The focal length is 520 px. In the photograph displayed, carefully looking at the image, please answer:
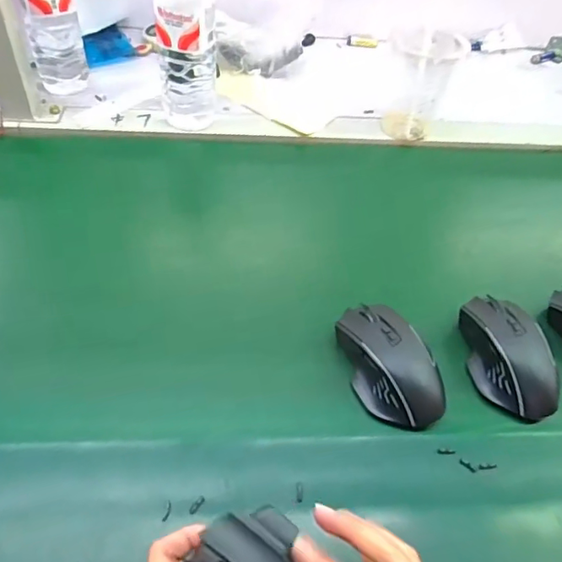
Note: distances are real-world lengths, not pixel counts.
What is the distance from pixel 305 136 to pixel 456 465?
43.4cm

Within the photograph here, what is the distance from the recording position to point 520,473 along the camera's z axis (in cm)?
41.8

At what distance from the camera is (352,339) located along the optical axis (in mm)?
450

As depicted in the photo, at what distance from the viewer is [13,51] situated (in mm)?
573

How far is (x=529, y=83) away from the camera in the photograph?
849 millimetres

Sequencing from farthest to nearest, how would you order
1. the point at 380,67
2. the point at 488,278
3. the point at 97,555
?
the point at 380,67 > the point at 488,278 > the point at 97,555

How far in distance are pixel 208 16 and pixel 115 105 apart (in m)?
0.19

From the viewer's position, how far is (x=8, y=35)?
559mm

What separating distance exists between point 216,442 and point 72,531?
11.3 centimetres

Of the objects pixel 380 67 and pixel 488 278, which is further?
pixel 380 67

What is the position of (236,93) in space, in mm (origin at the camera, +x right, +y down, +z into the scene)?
(-62, -260, 711)

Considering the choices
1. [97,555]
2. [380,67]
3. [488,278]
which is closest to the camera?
[97,555]

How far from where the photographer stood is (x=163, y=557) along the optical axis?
0.28m

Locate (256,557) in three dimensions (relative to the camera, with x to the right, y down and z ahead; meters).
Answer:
(-0.013, 0.143, 0.274)

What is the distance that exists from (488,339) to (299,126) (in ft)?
1.21

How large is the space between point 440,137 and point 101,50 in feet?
1.69

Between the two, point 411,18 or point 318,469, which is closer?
point 318,469

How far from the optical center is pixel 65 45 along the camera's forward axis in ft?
2.10

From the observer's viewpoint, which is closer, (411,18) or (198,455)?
(198,455)

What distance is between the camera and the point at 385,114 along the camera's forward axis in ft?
2.36

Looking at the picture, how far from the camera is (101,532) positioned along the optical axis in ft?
1.16

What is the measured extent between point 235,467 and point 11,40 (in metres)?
0.52

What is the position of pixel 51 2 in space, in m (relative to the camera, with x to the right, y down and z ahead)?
(-0.270, -0.328, 0.596)
